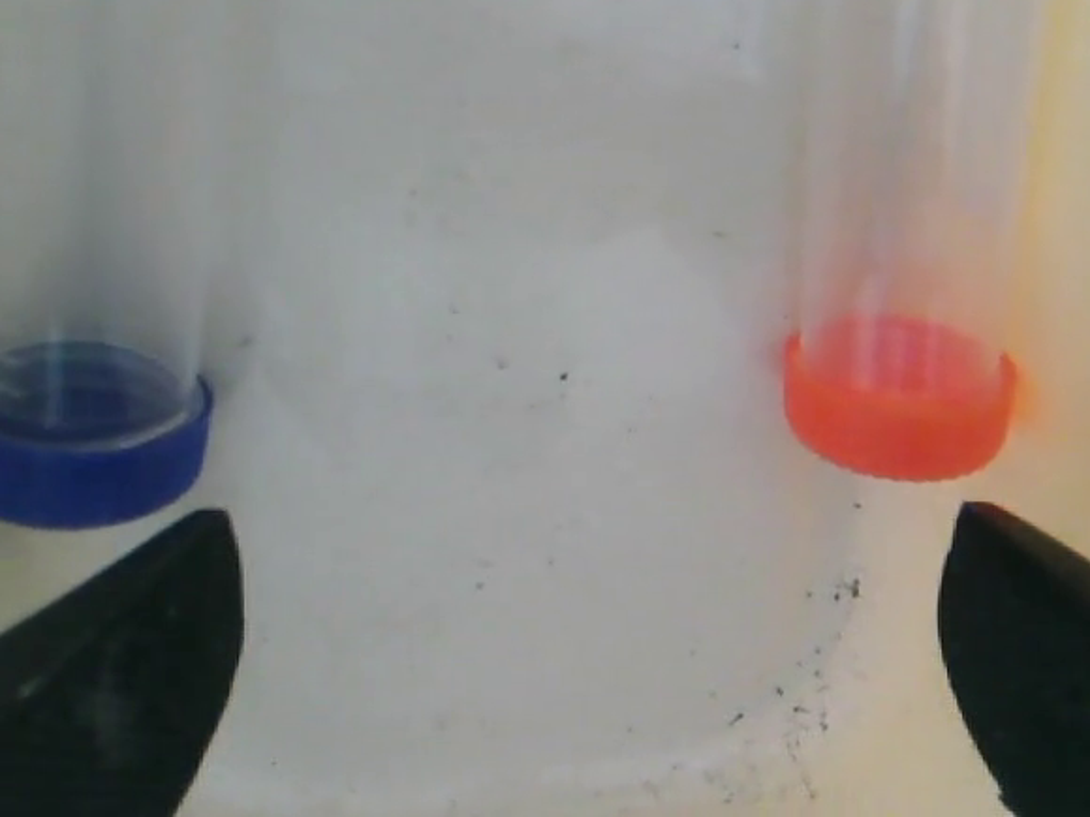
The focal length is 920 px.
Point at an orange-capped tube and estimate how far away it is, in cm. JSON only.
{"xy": [929, 0], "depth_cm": 13.2}
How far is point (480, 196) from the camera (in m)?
0.139
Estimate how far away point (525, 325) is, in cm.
15.0
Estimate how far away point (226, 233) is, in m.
0.138
